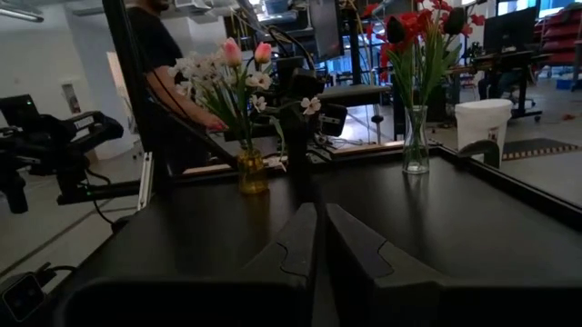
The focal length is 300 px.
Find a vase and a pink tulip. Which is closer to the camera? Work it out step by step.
Vase: at (253, 183), depth ≈ 66.5 cm
Pink tulip: at (233, 54), depth ≈ 51.2 cm
Compare the depths: 51.2 < 66.5
Closer to the camera: pink tulip
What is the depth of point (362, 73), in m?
1.674
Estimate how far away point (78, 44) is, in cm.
483.5
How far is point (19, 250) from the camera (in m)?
2.364
